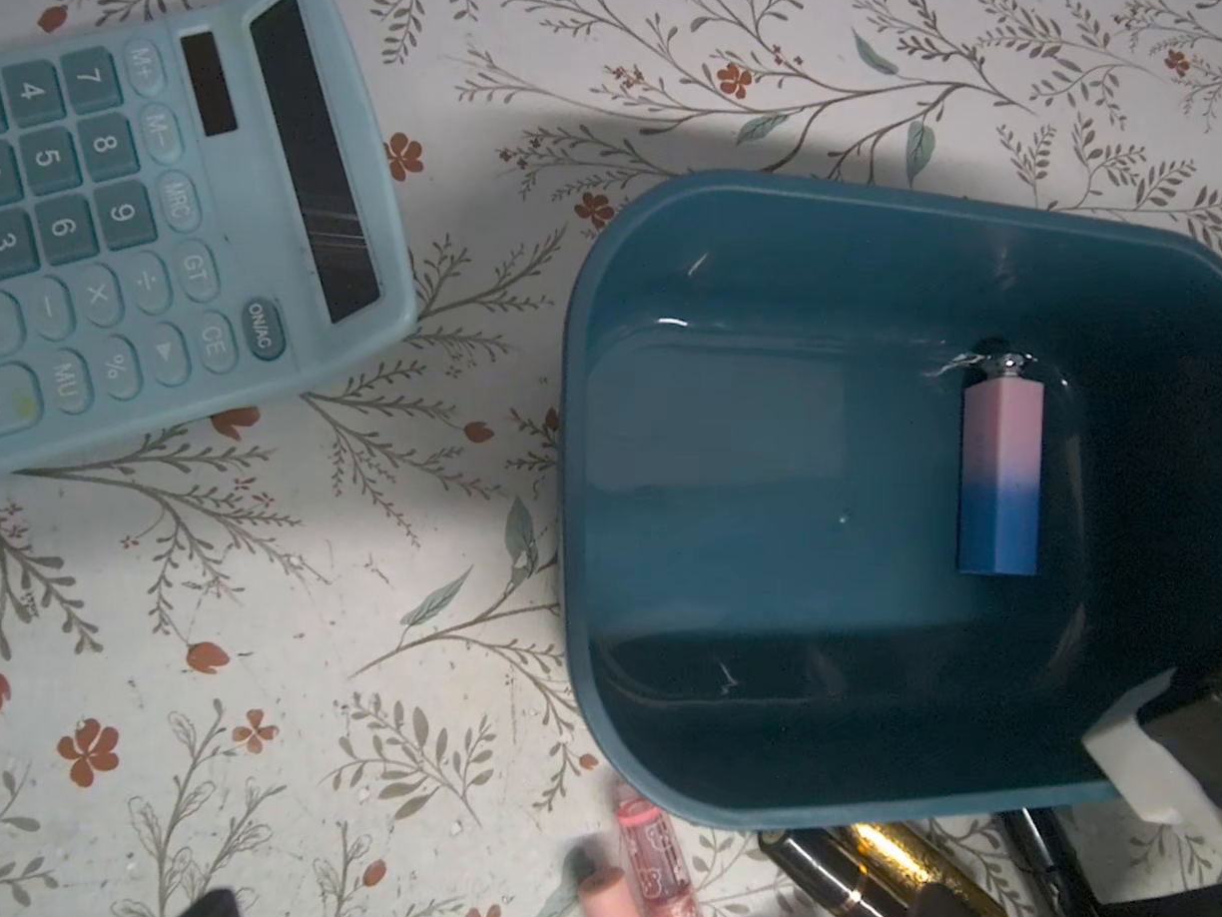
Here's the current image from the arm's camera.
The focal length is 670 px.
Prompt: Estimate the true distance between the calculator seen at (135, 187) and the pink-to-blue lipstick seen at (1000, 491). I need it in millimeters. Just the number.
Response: 309

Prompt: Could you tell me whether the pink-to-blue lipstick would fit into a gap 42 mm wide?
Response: Yep

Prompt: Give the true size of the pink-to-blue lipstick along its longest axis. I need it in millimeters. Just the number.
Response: 88

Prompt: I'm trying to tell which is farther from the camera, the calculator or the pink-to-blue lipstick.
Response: pink-to-blue lipstick

